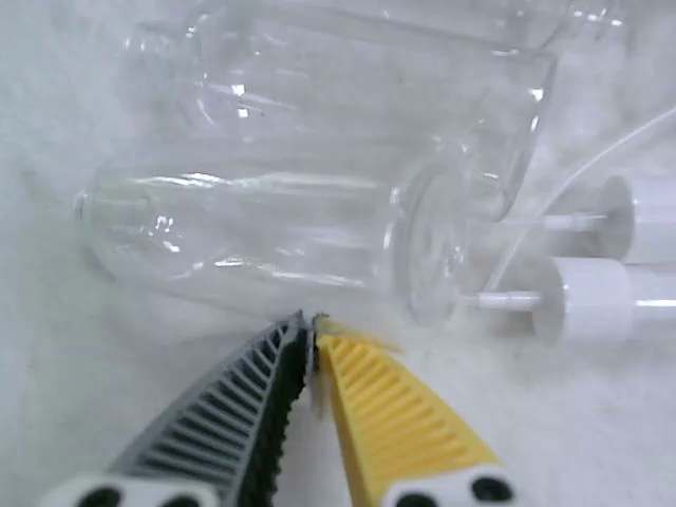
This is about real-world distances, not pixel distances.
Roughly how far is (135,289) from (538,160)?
13.8 cm

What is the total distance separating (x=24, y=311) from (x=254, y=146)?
97mm

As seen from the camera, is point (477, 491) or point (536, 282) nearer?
point (477, 491)

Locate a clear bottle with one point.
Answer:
[255,226]

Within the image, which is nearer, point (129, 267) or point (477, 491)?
point (477, 491)

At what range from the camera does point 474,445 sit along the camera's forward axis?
0.09m

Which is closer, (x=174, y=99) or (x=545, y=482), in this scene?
(x=545, y=482)

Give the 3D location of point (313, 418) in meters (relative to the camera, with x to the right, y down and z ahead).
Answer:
(-0.008, 0.049, 0.141)

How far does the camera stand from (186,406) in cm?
9.8

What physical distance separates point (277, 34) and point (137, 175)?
7.1 centimetres

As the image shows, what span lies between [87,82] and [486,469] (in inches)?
7.23

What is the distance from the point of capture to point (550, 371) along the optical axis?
0.450 feet

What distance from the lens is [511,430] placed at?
13.6 cm

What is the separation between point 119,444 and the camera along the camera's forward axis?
15.1 cm

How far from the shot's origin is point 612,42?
0.15 meters

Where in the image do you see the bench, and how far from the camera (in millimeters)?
[63, 350], 160 millimeters

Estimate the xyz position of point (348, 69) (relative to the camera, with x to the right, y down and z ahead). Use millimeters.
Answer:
(3, -64, 166)

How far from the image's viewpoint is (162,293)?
0.521 ft

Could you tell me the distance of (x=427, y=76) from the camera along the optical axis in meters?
0.16
